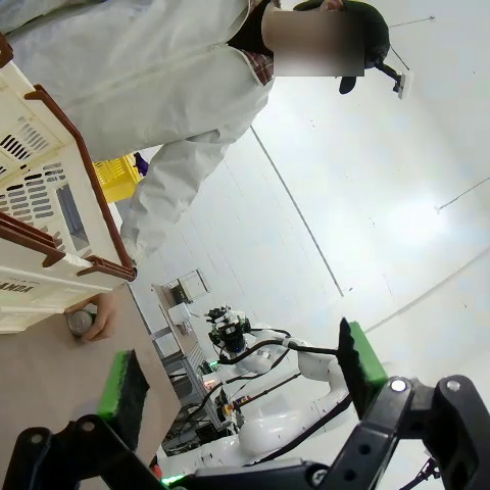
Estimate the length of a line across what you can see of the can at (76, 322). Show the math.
True size ≈ 5.0 cm
Edge pixels: (70, 329), (88, 311)
Size in the image = √((88 − 70)² + (329 − 311)²) = 25 px
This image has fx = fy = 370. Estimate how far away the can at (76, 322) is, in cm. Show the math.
Distance from the camera = focal length × true size / size in the image = 370 × 5.0 / 25 = 74.0 cm
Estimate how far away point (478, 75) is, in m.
3.299
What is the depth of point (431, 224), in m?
4.222
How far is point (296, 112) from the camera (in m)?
4.402
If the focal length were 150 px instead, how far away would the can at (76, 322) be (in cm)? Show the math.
Distance from the camera = focal length × true size / size in the image = 150 × 5.0 / 25 = 30.0 cm
